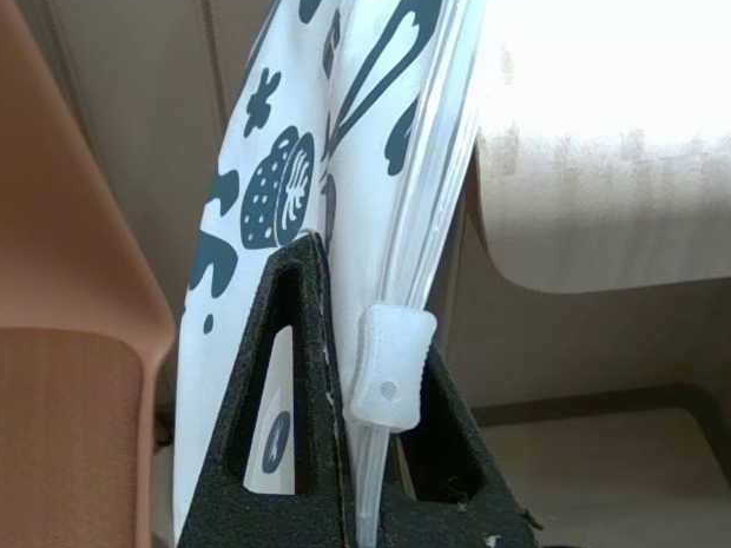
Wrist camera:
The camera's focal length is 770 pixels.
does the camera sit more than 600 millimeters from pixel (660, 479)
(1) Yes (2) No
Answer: (1)
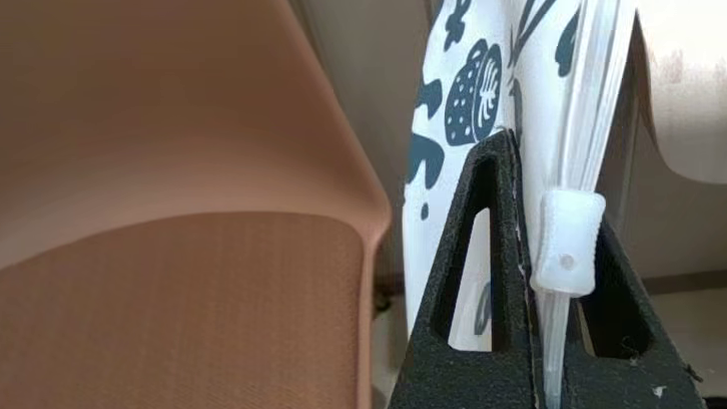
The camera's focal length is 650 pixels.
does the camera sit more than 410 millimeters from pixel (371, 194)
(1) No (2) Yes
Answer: (2)
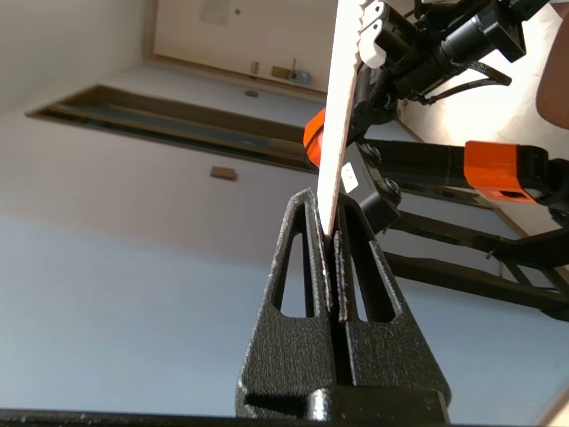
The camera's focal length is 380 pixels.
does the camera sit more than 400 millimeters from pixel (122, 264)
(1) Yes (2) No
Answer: (1)
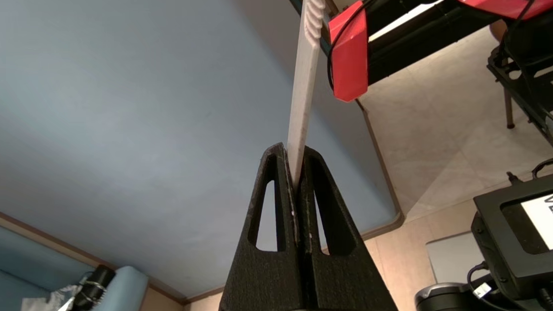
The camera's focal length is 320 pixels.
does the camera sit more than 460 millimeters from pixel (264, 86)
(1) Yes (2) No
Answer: (1)
